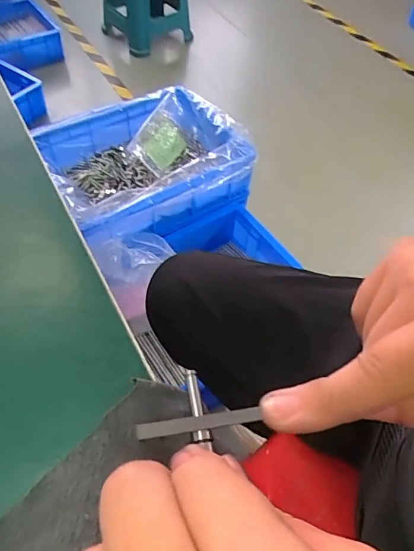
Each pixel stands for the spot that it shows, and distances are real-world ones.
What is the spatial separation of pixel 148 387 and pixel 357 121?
1698mm

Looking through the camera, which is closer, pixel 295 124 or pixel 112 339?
pixel 112 339

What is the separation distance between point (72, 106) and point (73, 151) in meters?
0.55

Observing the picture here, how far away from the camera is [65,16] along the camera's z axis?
1.52m

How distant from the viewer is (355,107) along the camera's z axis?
5.331ft

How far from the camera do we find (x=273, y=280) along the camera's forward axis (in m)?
0.45

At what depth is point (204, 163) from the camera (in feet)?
2.83

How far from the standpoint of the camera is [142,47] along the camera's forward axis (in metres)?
1.50

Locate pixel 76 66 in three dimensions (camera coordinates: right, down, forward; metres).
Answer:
(-0.416, -0.666, 1.399)

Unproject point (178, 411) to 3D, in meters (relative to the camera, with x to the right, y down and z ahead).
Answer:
(-0.011, 0.051, 0.166)

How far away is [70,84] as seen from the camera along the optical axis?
1383mm

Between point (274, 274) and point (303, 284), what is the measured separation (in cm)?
3.1

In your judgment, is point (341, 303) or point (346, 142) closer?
point (341, 303)

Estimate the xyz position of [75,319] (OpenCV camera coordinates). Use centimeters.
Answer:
(-21.5, 7.2, 71.9)

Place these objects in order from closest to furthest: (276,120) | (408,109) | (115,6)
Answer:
1. (115,6)
2. (408,109)
3. (276,120)

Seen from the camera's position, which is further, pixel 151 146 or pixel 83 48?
pixel 83 48

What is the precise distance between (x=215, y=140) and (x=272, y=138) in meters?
0.86

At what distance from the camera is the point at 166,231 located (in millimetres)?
892

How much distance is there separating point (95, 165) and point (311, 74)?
1.09 meters

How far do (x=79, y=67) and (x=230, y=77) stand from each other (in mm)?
608

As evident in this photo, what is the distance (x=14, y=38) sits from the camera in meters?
1.31

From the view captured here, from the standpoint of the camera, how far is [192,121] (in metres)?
0.97

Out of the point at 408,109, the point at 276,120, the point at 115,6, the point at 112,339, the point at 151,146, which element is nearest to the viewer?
the point at 112,339
